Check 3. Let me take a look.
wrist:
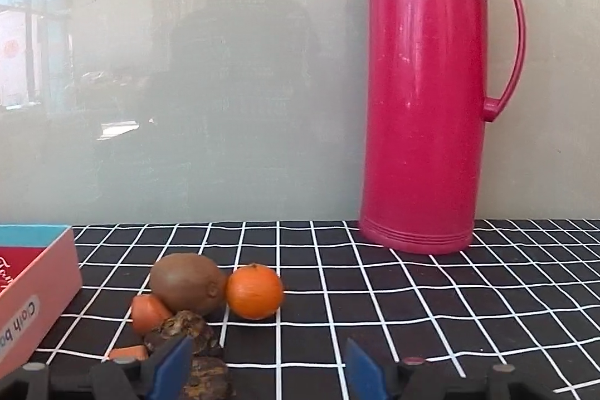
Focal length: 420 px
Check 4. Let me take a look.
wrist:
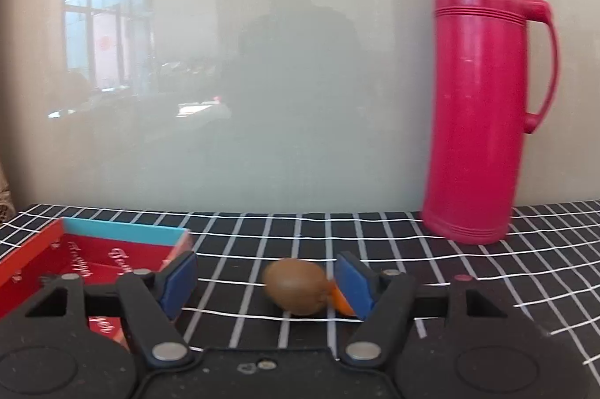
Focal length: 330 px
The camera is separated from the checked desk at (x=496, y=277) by 27.7cm.
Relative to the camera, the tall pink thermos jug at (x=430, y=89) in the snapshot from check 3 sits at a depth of 35.8cm.
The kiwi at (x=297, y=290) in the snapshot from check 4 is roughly 5.8cm across.
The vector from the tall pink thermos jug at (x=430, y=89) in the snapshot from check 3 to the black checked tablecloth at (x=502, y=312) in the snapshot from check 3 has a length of 21.6cm.
